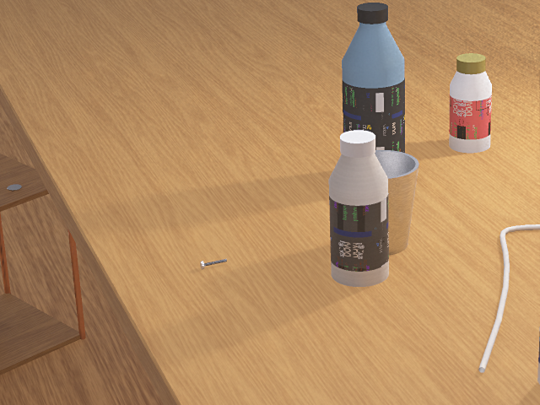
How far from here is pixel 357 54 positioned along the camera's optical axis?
4.543ft

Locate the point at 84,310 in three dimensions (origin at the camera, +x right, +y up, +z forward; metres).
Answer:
(-0.364, -0.212, 2.817)

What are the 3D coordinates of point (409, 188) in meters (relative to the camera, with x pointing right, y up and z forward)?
(0.124, 0.012, 1.268)

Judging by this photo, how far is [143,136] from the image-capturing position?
1.59m

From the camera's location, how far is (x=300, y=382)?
1098 mm

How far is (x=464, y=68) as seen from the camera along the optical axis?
1478 mm

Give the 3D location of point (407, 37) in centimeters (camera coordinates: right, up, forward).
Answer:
(18.0, 21.6, 187.7)

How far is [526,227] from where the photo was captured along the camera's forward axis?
1325 mm

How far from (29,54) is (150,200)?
52.7 centimetres

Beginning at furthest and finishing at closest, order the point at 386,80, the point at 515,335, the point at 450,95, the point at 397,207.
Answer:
1. the point at 450,95
2. the point at 386,80
3. the point at 397,207
4. the point at 515,335

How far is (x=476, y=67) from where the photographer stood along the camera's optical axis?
1.48m

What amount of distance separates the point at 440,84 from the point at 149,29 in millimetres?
454

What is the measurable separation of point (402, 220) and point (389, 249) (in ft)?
0.10

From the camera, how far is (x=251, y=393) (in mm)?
1087

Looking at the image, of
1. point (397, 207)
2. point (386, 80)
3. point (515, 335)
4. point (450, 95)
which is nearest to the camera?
point (515, 335)

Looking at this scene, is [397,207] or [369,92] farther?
[369,92]

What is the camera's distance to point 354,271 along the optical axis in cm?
123.3

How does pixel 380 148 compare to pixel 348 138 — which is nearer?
pixel 348 138

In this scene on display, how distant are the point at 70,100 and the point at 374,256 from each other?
602mm

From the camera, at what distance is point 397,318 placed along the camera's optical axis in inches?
46.64

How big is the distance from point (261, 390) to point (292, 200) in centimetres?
35.5

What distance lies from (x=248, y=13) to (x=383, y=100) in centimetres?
65.5
